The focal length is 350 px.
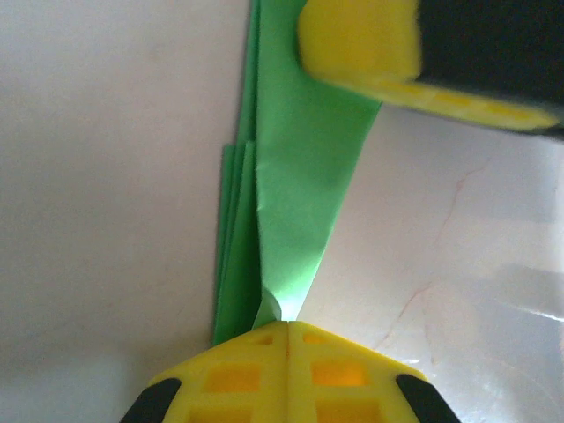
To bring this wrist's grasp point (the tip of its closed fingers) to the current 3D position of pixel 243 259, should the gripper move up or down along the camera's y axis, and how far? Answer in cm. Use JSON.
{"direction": "up", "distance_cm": 2.2}

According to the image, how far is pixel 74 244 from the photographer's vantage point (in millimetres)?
71

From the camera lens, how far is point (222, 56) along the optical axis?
0.279 feet

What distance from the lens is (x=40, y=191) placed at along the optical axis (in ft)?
0.220

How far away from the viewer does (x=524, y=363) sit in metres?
0.205

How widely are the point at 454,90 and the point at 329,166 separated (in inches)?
1.70

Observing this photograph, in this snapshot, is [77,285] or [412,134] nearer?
[77,285]

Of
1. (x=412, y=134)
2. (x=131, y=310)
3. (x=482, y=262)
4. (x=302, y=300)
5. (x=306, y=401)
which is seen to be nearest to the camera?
(x=306, y=401)

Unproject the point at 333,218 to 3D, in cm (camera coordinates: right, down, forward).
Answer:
(1.6, 0.2, 10.6)

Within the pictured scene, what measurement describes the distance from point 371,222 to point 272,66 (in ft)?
0.200

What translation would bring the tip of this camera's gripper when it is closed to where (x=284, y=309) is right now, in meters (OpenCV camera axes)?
(-0.001, -0.007, 0.004)

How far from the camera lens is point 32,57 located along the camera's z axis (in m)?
0.065

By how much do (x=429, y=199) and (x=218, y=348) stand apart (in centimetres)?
10.2

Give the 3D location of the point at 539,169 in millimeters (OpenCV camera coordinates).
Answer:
(146, -23, 194)

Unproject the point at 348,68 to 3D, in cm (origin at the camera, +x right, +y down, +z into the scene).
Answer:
(1.5, -3.2, 7.7)

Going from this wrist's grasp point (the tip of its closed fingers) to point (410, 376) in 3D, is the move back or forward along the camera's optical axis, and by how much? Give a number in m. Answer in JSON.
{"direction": "back", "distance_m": 0.031}

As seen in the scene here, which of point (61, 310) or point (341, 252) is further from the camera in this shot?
point (341, 252)

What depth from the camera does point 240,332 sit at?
0.091 m

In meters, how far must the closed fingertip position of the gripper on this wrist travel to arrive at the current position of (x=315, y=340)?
0.016

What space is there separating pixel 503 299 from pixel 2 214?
212 millimetres

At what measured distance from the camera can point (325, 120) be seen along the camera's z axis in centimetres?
10.1

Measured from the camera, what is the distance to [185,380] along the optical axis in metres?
0.063

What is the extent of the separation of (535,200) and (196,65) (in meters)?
0.201

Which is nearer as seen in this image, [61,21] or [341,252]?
[61,21]

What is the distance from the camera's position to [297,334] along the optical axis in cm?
8.1

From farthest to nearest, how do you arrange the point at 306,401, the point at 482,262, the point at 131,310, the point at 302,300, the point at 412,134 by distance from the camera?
the point at 482,262, the point at 412,134, the point at 302,300, the point at 131,310, the point at 306,401

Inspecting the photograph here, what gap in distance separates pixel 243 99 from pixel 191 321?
58 mm
